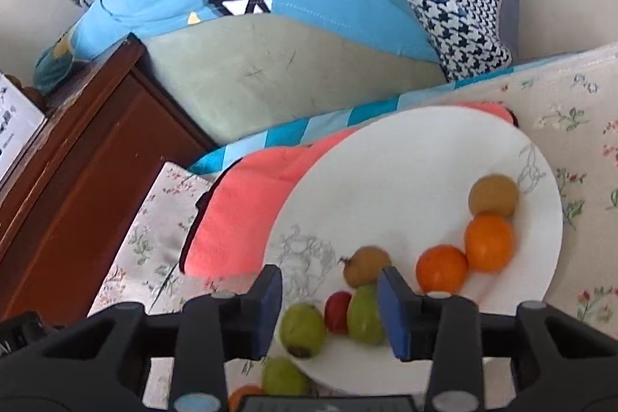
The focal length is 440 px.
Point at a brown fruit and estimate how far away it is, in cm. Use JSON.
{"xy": [368, 259], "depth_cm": 25.3}
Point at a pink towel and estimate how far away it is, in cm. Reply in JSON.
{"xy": [229, 238], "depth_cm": 35.8}
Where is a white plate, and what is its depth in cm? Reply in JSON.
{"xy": [391, 187], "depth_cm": 31.1}
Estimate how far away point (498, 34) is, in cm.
62.1
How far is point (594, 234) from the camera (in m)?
0.21
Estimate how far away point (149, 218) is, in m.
0.46
